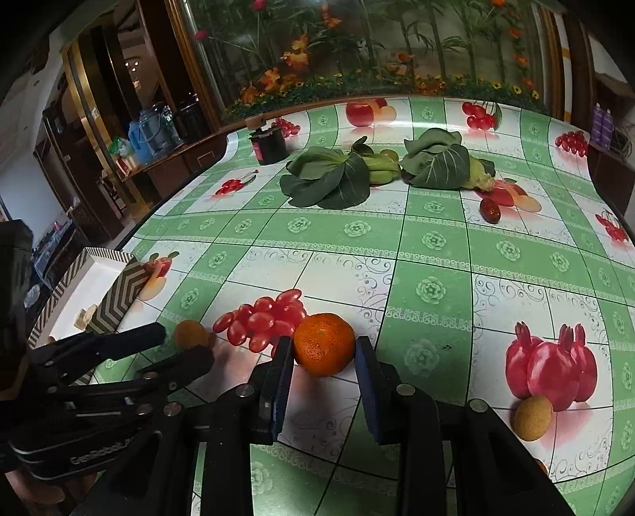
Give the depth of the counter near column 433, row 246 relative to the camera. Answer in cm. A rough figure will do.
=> ~18 cm
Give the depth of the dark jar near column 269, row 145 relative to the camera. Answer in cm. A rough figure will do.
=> ~36 cm
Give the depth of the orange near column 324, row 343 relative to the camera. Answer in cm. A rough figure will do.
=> ~11 cm
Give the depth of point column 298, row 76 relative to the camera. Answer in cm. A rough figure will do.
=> ~86 cm
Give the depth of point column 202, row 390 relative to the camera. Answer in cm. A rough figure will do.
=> ~14 cm
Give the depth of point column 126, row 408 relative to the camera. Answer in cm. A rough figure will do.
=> ~6 cm
